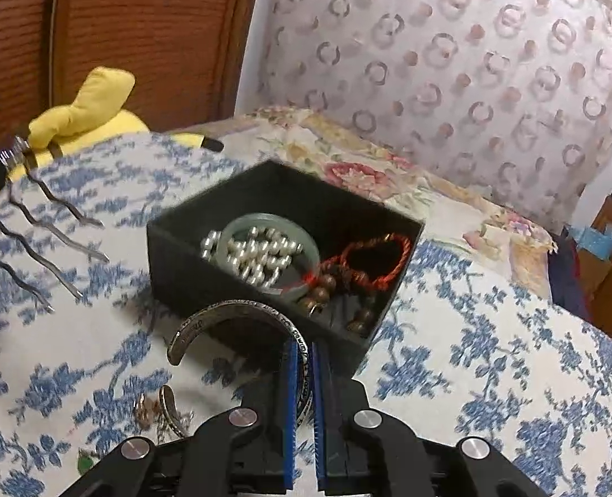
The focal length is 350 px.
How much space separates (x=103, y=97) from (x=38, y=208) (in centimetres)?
40.0

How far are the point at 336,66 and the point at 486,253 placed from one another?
1.512m

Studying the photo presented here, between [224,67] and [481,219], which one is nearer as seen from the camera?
[481,219]

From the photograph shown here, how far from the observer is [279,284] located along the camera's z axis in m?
0.235

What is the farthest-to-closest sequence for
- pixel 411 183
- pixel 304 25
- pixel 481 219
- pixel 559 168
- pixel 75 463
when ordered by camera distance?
pixel 304 25 → pixel 559 168 → pixel 411 183 → pixel 481 219 → pixel 75 463

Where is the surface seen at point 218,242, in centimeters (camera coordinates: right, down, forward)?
(-5.8, -0.5, 22.4)

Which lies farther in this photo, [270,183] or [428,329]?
[270,183]

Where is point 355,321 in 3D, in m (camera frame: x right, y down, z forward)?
(0.031, 0.045, 0.209)

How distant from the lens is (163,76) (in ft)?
3.139

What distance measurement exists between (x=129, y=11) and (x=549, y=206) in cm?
221.5

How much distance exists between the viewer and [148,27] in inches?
30.93

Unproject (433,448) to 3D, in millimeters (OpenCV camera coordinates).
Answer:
(30, 46, 67)

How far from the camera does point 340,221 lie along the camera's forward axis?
257mm

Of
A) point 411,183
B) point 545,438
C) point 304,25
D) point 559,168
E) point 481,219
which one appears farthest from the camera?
point 304,25

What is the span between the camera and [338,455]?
67 mm

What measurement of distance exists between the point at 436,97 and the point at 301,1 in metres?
1.018

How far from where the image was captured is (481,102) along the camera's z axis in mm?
1649

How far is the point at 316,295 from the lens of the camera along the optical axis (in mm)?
219

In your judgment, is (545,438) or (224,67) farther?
(224,67)

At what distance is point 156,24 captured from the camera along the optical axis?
808 millimetres

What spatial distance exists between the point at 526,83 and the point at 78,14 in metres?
2.021

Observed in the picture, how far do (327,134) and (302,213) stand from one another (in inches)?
45.42

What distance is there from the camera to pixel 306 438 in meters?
0.153
